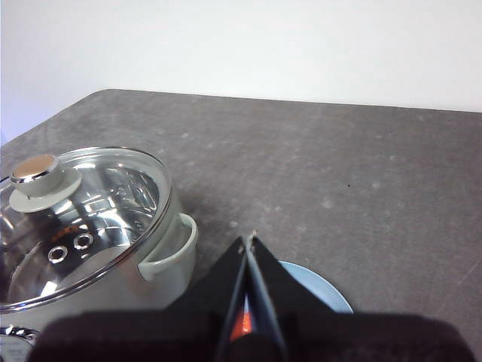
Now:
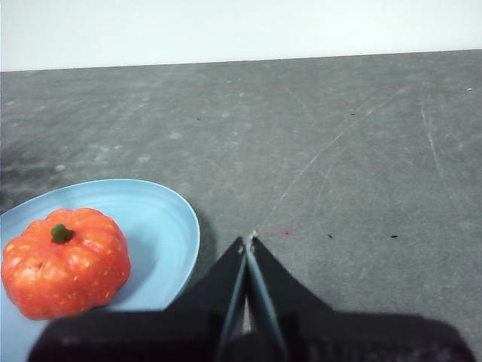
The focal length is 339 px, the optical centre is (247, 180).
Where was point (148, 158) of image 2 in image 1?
[305, 229]
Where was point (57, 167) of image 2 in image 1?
[231, 223]
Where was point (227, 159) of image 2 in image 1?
[380, 247]
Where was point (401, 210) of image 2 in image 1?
out of view
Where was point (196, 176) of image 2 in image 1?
[350, 262]
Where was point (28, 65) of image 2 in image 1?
[193, 90]
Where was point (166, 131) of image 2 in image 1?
[319, 197]
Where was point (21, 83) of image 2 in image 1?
[189, 110]
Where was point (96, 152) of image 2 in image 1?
[260, 211]
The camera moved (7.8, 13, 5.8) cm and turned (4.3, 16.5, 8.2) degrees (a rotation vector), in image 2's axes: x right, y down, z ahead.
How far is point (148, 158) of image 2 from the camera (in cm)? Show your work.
In image 1: (305, 229)
Lens distortion: small
Corrected for the turn = (305, 229) rotated by (-4.3, -16.5, -8.2) degrees = (215, 253)
Disparity in y = 253 - 158 = 95 px
Pixels from centre = 253 - 180 = 73 px
Depth = (focal length · move down - pixels from centre · move ahead) / disparity = (339 · 13 - 73 · 5.8) / 95 = (4407 - 423.4) / 95 = 3983.6 / 95 = 41.9 cm
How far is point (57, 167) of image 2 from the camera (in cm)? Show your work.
In image 1: (231, 223)
Lens distortion: small
Corrected for the turn = (231, 223) rotated by (-4.3, -16.5, -8.2) degrees = (137, 262)
Disparity in y = 262 - 167 = 95 px
Pixels from centre = 262 - 180 = 82 px
Depth = (focal length · move down - pixels from centre · move ahead) / disparity = (339 · 13 - 82 · 5.8) / 95 = (4407 - 475.6) / 95 = 3931.4 / 95 = 41.4 cm
